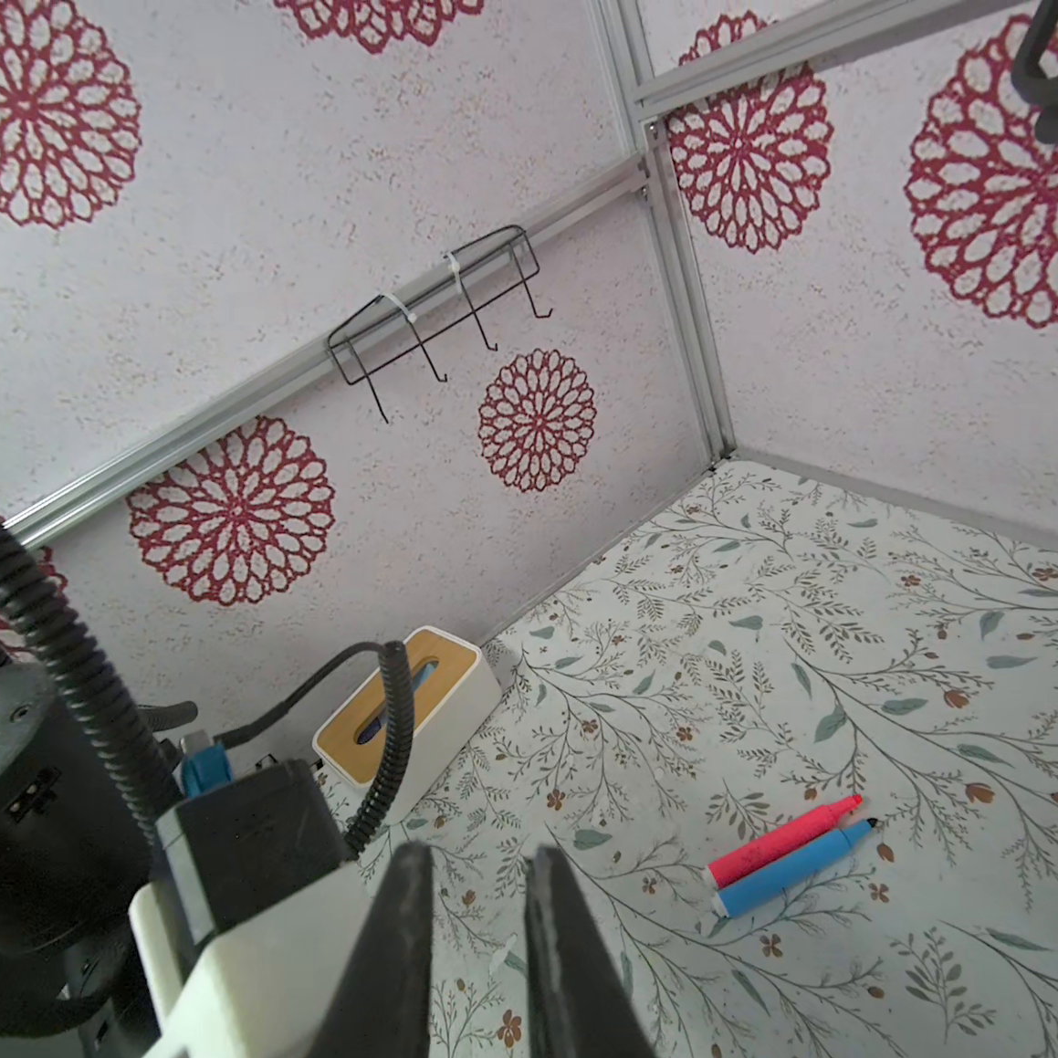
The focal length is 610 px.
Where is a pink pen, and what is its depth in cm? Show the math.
Position in the image: (813, 823)
Edges: (707, 880), (863, 799)
Apparent span = √((863 − 707)² + (880 − 799)²) = 176 px
Actual span ≈ 12.2 cm
Depth = focal length × actual span ÷ apparent span = 610 × 12.2 ÷ 176 = 42.3 cm
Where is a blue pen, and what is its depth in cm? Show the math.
Position in the image: (759, 887)
Edges: (717, 910), (876, 825)
Apparent span = √((876 − 717)² + (910 − 825)²) = 180 px
Actual span ≈ 12.1 cm
Depth = focal length × actual span ÷ apparent span = 610 × 12.1 ÷ 180 = 41.0 cm
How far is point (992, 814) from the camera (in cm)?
39.8
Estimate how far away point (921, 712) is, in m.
0.47
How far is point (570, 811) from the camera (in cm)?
52.9
